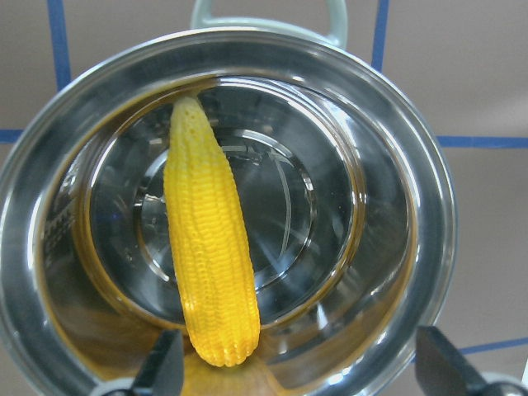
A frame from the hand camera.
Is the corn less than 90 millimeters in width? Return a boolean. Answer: True
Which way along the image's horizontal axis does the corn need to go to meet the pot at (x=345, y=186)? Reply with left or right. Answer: right
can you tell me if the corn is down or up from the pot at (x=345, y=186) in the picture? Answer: down
